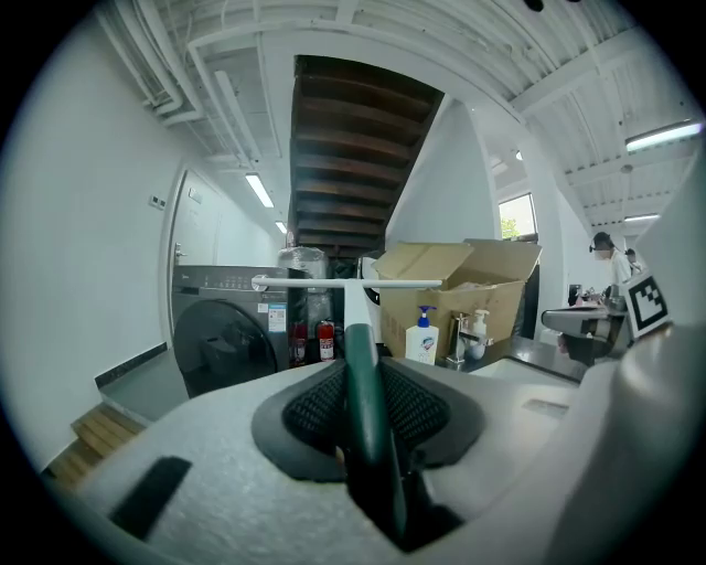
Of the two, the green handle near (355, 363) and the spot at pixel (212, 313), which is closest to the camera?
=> The green handle near (355, 363)
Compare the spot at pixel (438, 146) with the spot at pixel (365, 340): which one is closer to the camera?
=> The spot at pixel (365, 340)
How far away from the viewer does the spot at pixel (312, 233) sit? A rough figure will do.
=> 221 centimetres
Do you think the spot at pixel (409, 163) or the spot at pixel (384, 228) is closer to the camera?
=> The spot at pixel (409, 163)
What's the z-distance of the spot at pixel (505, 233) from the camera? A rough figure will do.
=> 349 centimetres
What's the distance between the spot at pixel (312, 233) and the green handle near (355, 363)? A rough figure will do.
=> 231 centimetres
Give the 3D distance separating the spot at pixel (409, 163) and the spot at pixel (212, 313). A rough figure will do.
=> 202 centimetres
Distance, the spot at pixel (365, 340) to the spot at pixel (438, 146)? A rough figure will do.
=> 194 centimetres
